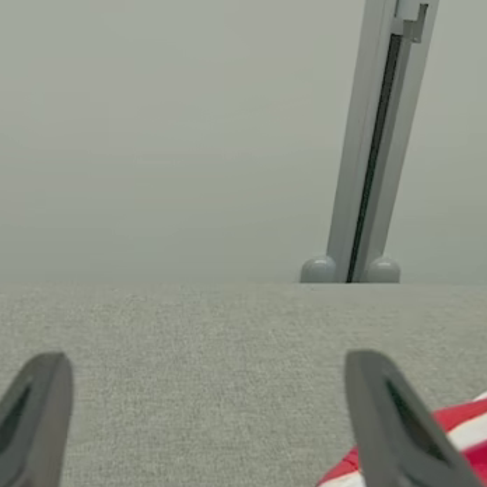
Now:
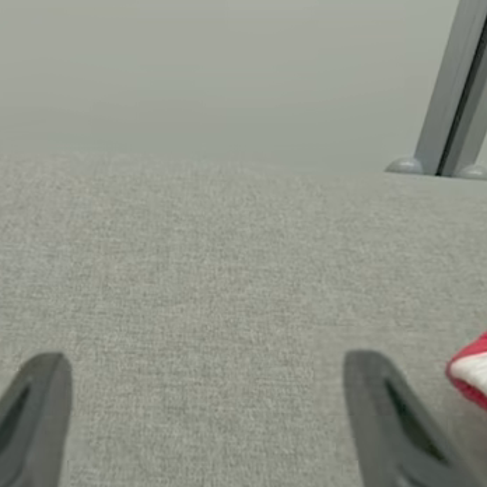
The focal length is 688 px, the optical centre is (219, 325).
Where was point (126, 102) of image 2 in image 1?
[50, 226]
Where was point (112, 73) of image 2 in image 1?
[35, 200]
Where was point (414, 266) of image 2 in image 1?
[306, 381]
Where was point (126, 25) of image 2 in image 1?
[45, 157]
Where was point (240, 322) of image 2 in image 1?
[142, 455]
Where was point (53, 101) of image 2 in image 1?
out of view
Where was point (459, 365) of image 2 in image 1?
out of view
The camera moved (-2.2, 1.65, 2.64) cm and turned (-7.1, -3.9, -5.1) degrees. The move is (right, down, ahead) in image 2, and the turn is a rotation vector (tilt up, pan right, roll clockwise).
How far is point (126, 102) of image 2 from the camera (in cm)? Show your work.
In image 1: (50, 226)
Lens distortion: small
With the camera's turn undone = (50, 226) rotated by (7.1, 3.9, 5.1) degrees = (108, 126)
Parallax in y = 126 − 102 = 24 px
Pixels from centre = 126 − 325 = -199 px
Depth = (focal length × move down − pixels from centre × move ahead) / parallax = (688 × 1.65 − (-199) × 2.64) / 24 = (1135.2 − (-525.36)) / 24 = 1660.56 / 24 = 69.2 cm
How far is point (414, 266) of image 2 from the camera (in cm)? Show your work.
In image 1: (306, 381)
Lens distortion: small
With the camera's turn undone = (306, 381) rotated by (7.1, 3.9, 5.1) degrees = (352, 305)
Parallax in x = 352 − 414 = -62 px
Pixels from centre = 352 − 219 = 133 px
Depth = (focal length × move right − pixels from centre × move ahead) / parallax = (688 × (-2.2) − 133 × 2.64) / (-62) = (-1513.6 − 351.12) / (-62) = -1864.72 / (-62) = 30.1 cm
